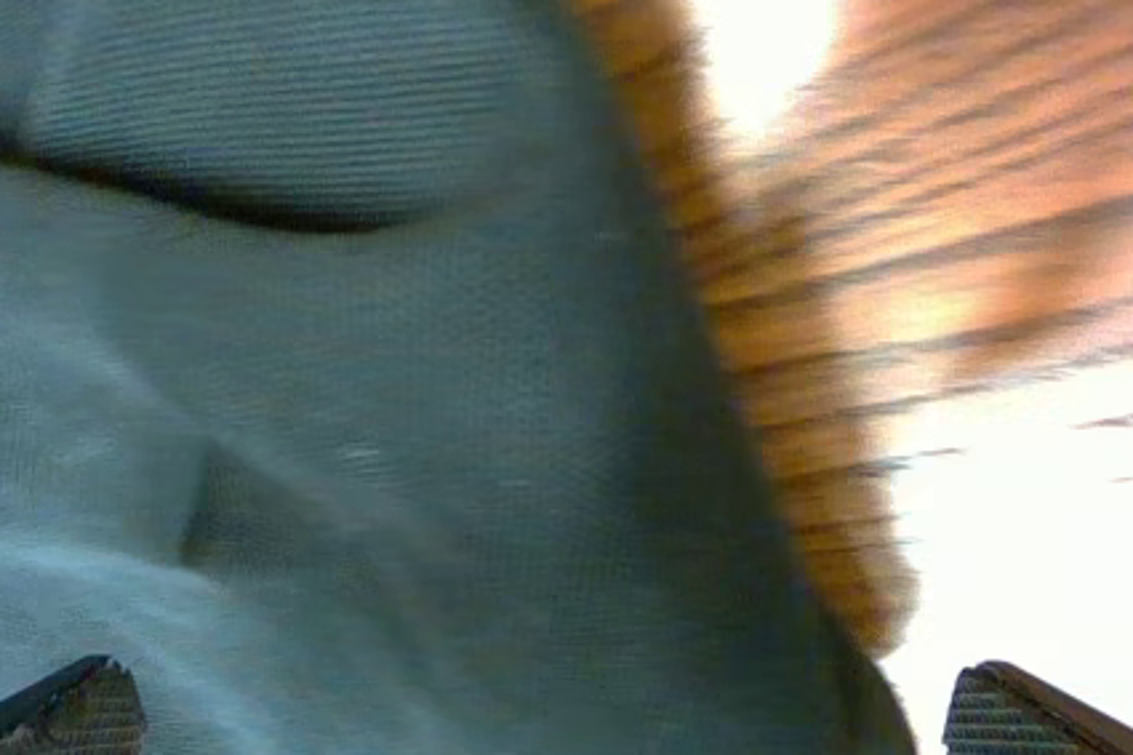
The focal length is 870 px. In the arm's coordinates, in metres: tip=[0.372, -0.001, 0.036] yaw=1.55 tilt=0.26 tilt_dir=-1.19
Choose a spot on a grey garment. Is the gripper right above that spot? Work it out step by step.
Grey garment: at (331, 470)
Spot straight below the gripper: (587, 554)
Error right in the image ≈ -0.038 m
Error up in the image ≈ 0.004 m
Image right, in the arm's axes = (cos(yaw), sin(yaw)) = (cos(1.55), sin(1.55)) = (0.021, 1.000)
Image up, in the arm's axes = (-sin(yaw), cos(yaw)) = (-1.000, 0.021)
Move = error right × image right + error up × image up = -0.038 × (0.021, 1.000) + 0.004 × (-1.000, 0.021) = (-0.005, -0.038) m
Target = tip + move = (0.372, -0.001) + (-0.005, -0.038) = (0.367, -0.039) m
Length of the move = √((-0.005)² + (-0.038)²) = 0.038 m
Lined up (within 0.02 m)? 0.038 ≥ 0.02, so no
